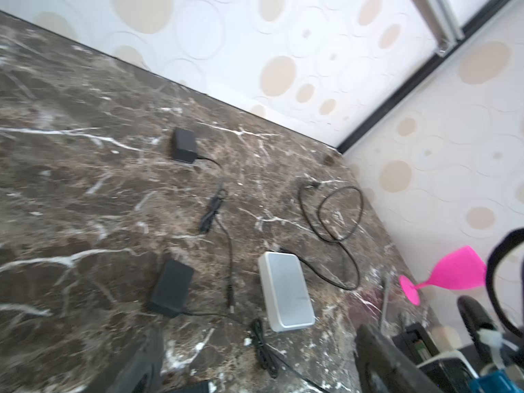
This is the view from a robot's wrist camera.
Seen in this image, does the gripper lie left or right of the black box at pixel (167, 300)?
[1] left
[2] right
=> 2
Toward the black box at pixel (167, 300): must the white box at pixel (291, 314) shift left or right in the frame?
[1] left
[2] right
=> 1
